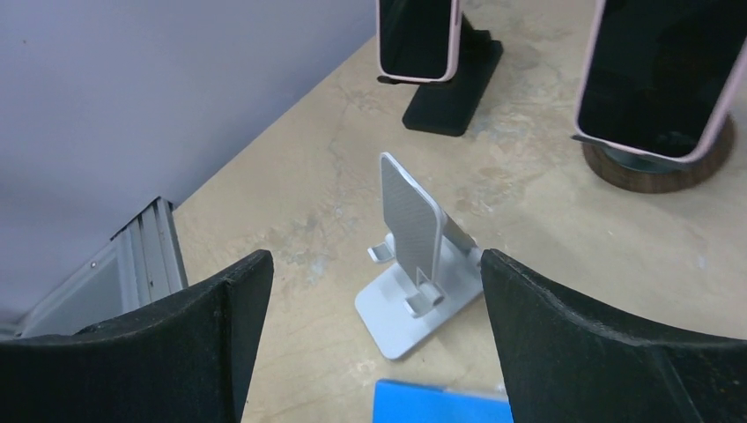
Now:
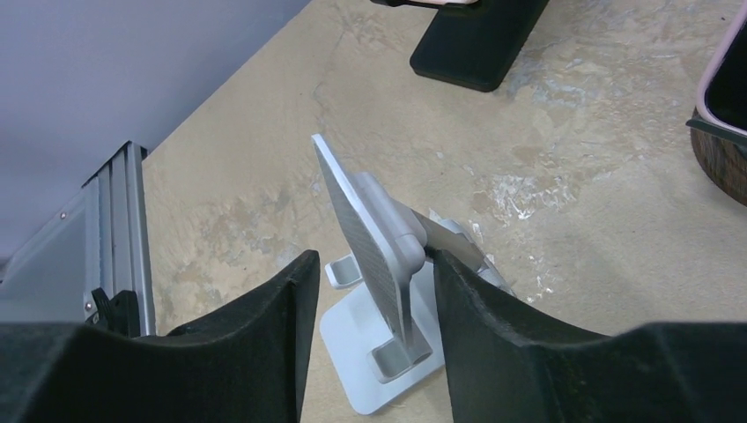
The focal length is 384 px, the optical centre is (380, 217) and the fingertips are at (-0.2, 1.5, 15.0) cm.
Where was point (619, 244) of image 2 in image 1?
[552, 218]
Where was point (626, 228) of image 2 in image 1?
[554, 208]
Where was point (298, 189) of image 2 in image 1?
[323, 214]
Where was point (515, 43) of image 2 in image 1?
[473, 105]
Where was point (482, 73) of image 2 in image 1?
[453, 124]
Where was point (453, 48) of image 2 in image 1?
[433, 109]
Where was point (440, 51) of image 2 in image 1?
[424, 111]
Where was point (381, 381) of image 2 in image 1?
[414, 316]
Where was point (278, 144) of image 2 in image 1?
[302, 184]
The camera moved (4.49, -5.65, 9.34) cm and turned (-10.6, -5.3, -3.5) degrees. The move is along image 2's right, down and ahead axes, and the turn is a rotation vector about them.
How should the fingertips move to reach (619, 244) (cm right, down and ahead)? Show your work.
Same point in image 1: (552, 218)
Lens distortion: small
With the camera's turn undone = (552, 218) rotated by (10.6, 5.3, 3.5) degrees = (601, 157)
Shift in y = 157 - 244 = -87 px
Pixels from centre = 157 - 217 = -60 px
Depth = (focal length × move down - pixels from centre × move ahead) / shift = (384 × (-5.65) - (-60) × 9.34) / (-87) = (-2169.6 - (-560.4)) / (-87) = -1609.2 / (-87) = 18.5 cm
Right of the camera ≈ 11.7 cm
Down from the camera ≈ 1.3 cm
From the fingertips = (right, down, depth) - fingertips = (11.7, 1.3, 18.5) - (-0.2, 1.5, 15.0) = (11.9, -0.2, 3.5) cm
If I closed now, would that point be between the fingertips? no
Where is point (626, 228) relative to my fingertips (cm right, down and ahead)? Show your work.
Same point in image 1: (554, 208)
Lens distortion: small
With the camera's turn undone = (554, 208) rotated by (10.6, 5.3, 3.5) degrees = (605, 146)
Shift in y = 146 - 228 = -82 px
Pixels from centre = 146 - 217 = -71 px
Depth = (focal length × move down - pixels from centre × move ahead) / shift = (384 × (-5.65) - (-71) × 9.34) / (-82) = (-2169.6 - (-663.14)) / (-82) = -1506.46 / (-82) = 18.4 cm
Right of the camera = (x - centre x) × depth / focal length = (626 - 380) × 18.4 / 384 = 11.8 cm
Down from the camera = (y - centre y) × depth / focal length = (228 - 217) × 18.4 / 384 = 0.5 cm
From the fingertips = (right, down, depth) - fingertips = (11.8, 0.5, 18.4) - (-0.2, 1.5, 15.0) = (12.0, -1.0, 3.4) cm
If I closed now, would that point be between the fingertips? no
